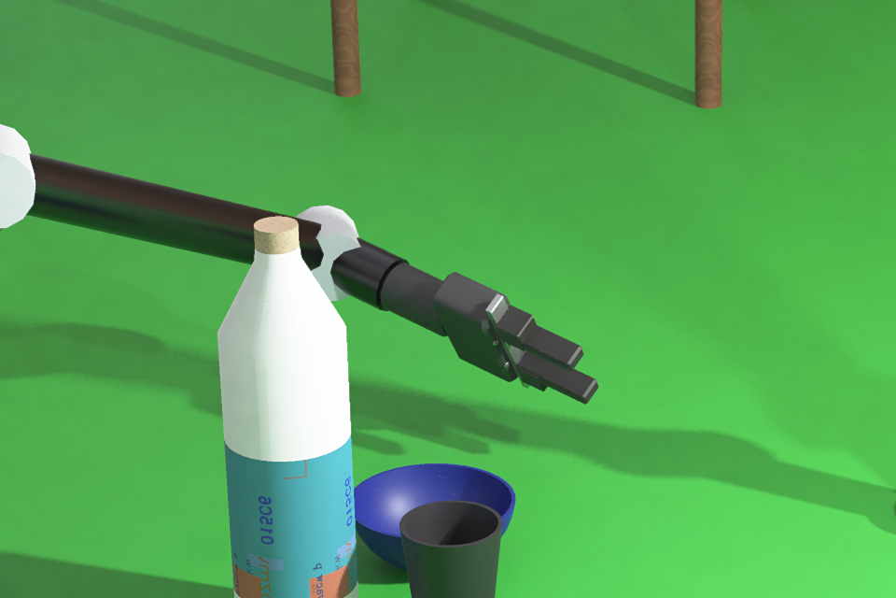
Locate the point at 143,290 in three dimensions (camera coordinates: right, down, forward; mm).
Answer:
(-274, -8, 2852)

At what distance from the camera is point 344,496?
219.5 centimetres

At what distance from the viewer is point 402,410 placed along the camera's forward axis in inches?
102.25

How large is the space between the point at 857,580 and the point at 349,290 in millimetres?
486

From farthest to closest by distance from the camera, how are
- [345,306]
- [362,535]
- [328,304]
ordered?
[345,306], [362,535], [328,304]

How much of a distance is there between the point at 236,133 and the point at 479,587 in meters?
1.125

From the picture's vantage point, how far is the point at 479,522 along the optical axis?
7.313ft

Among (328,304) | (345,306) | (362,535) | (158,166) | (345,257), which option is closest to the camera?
(328,304)

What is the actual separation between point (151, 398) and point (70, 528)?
0.238 m

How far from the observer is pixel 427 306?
248.4 centimetres

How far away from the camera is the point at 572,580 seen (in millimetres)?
2316

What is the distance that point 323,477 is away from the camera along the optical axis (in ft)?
7.127

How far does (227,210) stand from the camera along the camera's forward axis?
2.447 m

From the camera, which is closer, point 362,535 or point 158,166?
point 362,535

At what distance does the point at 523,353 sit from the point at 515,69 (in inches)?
37.47

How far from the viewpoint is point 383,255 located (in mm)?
2519

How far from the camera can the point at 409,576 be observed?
7.235 ft

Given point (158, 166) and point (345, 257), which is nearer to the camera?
point (345, 257)

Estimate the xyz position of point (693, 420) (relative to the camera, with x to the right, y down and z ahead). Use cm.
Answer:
(19.9, 9.8, 256.4)

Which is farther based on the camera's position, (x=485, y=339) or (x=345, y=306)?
(x=345, y=306)

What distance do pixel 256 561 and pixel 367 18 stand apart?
4.786ft

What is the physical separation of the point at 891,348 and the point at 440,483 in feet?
1.601

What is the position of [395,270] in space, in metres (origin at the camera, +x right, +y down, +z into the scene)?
(-0.042, -0.023, 2.507)
